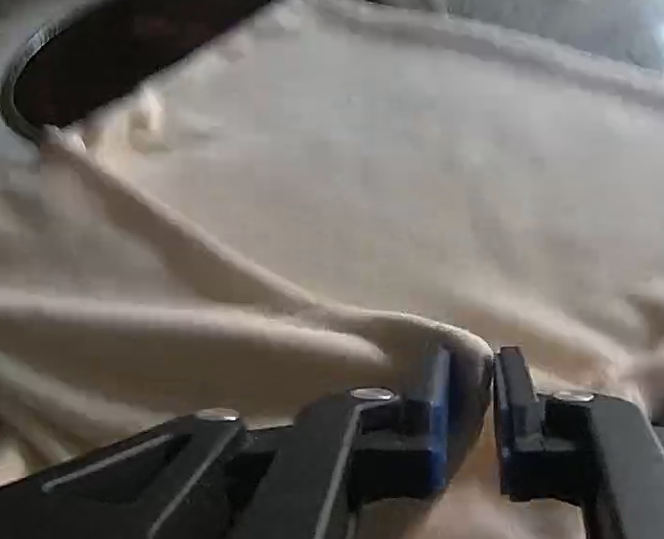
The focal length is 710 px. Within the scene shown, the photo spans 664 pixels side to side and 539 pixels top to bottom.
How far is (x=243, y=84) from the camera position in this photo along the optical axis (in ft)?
1.091

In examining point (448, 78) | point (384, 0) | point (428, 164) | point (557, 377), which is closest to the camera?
point (557, 377)

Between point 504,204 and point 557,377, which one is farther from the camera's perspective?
point 504,204

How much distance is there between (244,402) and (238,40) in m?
0.244

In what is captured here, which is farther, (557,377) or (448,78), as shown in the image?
(448,78)

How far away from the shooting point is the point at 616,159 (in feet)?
0.868

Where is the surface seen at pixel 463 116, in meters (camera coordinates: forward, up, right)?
(0.296, 0.066, 0.056)

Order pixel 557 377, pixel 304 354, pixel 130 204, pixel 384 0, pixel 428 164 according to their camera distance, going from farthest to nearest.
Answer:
pixel 384 0
pixel 428 164
pixel 130 204
pixel 557 377
pixel 304 354

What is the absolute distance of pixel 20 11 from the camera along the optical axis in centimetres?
44.7

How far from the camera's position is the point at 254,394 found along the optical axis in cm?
17.2

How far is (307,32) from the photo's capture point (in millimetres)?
369

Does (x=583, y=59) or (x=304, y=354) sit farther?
(x=583, y=59)

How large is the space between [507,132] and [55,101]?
0.234m

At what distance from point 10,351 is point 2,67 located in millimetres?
257

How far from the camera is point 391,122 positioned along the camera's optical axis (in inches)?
11.71

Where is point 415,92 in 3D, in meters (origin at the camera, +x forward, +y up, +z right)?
(0.314, 0.080, 0.037)

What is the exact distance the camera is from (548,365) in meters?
0.195

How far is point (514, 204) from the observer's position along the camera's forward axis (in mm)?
252

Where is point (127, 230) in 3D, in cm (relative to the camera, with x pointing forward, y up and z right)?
(23.6, 1.2, -7.0)

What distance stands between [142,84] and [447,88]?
6.32 inches

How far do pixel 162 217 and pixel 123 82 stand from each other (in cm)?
15.9

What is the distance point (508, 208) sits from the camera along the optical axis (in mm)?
251

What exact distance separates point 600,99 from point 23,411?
0.864ft
